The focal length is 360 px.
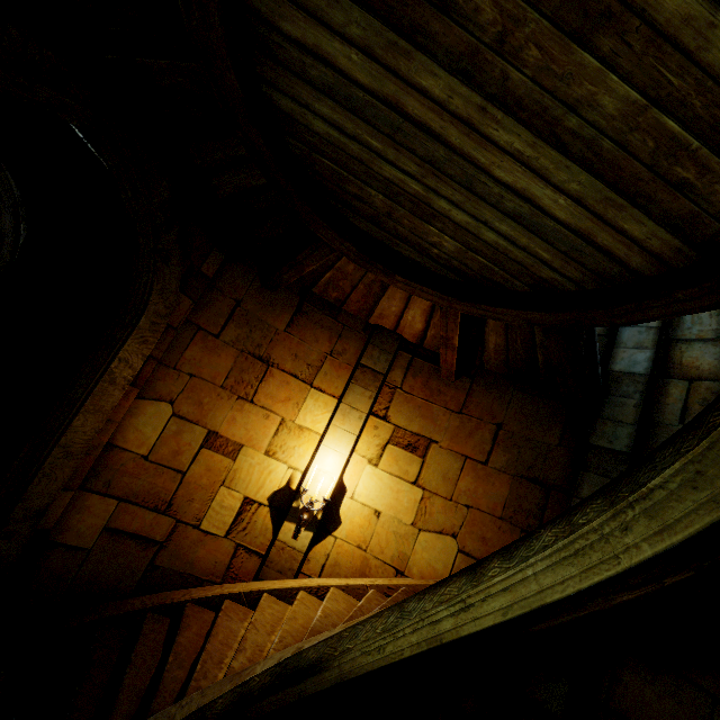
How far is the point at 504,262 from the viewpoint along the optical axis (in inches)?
120

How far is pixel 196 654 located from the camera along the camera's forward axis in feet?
12.7

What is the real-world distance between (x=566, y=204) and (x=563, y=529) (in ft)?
6.88

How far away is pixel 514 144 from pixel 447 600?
3049mm

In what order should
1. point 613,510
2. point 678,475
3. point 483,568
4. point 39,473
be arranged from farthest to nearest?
point 39,473
point 483,568
point 613,510
point 678,475

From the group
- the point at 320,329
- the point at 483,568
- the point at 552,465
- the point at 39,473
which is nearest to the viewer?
the point at 483,568

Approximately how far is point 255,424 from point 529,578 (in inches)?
167

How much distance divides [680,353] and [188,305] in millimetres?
6701

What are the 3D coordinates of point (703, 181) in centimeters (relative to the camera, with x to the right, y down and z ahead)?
(177, -92, 185)

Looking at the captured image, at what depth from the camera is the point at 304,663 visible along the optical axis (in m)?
2.77

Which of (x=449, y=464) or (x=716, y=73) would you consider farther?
(x=449, y=464)

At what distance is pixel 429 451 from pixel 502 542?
1562mm

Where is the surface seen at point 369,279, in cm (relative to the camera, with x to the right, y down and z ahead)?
(13, -110, 493)

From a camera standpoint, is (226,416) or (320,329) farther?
(320,329)

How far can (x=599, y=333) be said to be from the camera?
5.50m

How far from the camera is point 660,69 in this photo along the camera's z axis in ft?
5.04

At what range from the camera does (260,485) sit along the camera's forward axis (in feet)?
18.1

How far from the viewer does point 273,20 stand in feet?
6.73

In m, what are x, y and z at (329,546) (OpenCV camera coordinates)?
(-0.47, 2.80, 5.42)

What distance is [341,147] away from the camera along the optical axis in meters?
2.68

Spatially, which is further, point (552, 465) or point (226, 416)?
point (226, 416)

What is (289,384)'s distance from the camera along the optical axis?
588 centimetres

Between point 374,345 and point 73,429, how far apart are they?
4209 millimetres
